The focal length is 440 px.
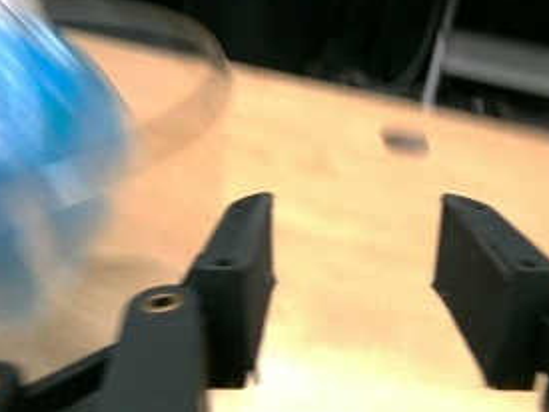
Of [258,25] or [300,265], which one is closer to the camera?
[300,265]

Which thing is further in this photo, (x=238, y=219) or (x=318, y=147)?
(x=318, y=147)

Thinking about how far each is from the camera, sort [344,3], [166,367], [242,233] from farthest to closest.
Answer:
[344,3], [242,233], [166,367]

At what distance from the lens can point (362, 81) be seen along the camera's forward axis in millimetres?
2173

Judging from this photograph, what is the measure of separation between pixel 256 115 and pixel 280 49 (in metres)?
1.391

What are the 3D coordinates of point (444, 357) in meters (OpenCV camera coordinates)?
(0.097, 0.086, 0.241)

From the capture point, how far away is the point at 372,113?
480 mm

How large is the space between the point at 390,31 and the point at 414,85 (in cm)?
27.6

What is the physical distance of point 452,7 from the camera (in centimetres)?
154.2

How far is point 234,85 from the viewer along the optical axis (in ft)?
1.735

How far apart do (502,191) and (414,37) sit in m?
1.754

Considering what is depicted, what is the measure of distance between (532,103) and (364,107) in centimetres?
180.0

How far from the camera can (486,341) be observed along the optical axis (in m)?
0.075

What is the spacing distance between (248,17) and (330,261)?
1388mm

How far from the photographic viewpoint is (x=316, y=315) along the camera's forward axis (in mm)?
264

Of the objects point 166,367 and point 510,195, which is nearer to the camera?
point 166,367

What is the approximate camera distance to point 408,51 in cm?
194.1

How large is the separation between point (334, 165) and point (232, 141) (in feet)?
0.338

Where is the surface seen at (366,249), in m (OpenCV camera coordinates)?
(0.067, 0.031, 0.310)

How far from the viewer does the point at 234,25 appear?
59.60 inches

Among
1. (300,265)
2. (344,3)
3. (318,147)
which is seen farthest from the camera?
(344,3)

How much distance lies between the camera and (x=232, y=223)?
9.0cm

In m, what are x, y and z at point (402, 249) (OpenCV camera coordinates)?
(0.094, 0.031, 0.310)
